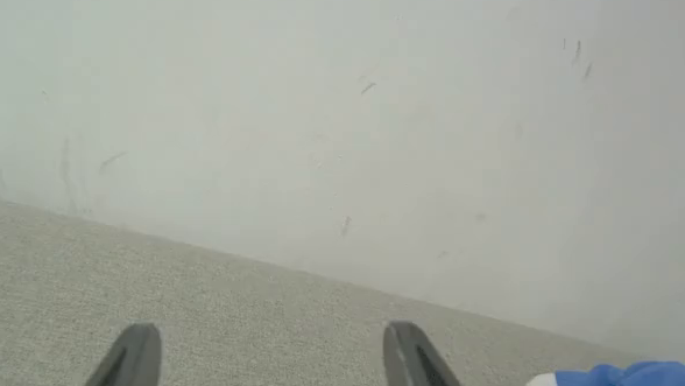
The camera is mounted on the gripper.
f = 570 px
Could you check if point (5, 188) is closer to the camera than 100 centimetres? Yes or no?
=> yes
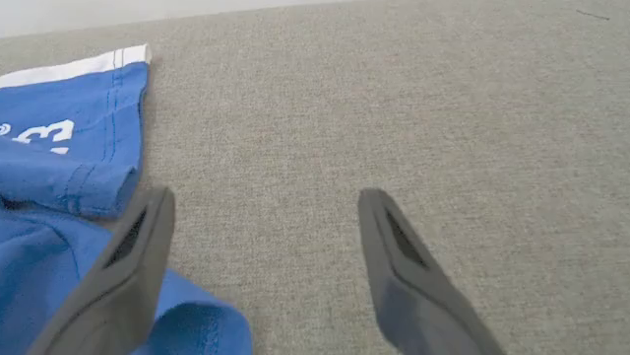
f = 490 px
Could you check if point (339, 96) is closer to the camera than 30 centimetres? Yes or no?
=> yes
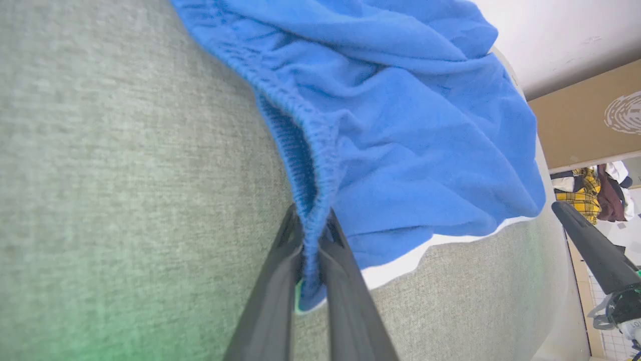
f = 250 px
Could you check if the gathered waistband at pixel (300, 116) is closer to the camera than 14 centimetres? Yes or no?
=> yes
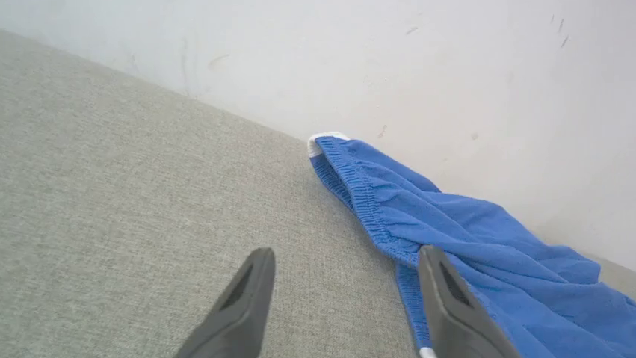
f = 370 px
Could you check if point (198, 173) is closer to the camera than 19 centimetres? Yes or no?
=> no
